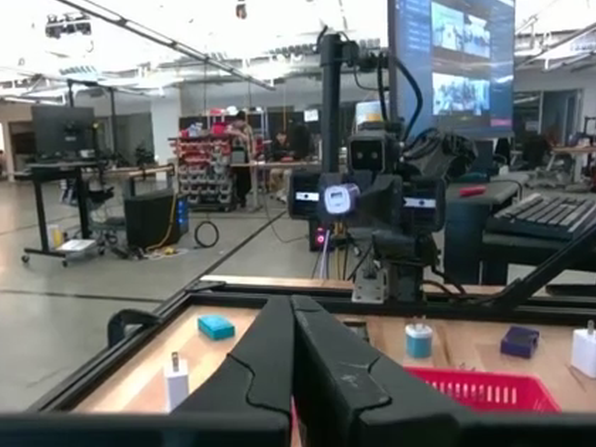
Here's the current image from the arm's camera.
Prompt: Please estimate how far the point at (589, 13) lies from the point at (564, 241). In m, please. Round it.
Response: 4.9 metres

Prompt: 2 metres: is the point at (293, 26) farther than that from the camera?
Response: Yes

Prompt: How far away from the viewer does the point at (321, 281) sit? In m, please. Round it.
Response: 0.9 metres

